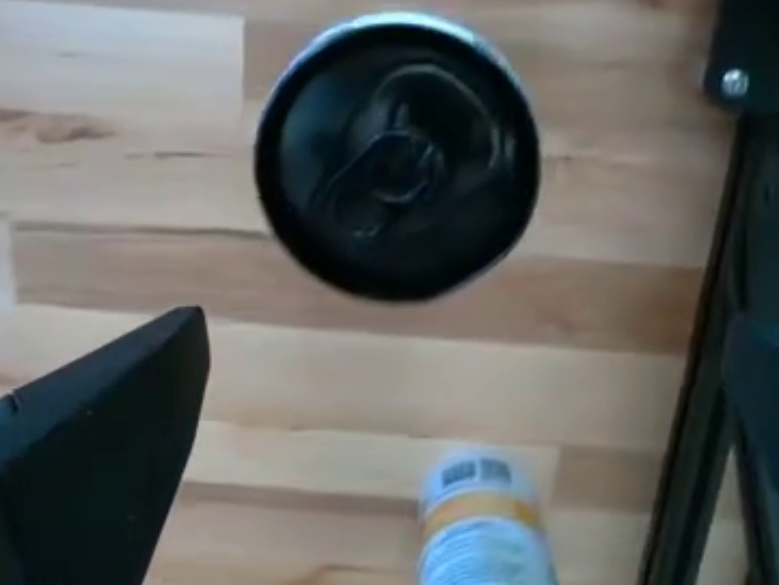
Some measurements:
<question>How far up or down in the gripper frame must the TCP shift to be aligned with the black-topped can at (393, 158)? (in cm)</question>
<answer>2.1 up</answer>
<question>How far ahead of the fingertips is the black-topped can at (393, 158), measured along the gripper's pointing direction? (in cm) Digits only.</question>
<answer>3.2</answer>
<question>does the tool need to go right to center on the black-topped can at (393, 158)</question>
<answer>No.</answer>
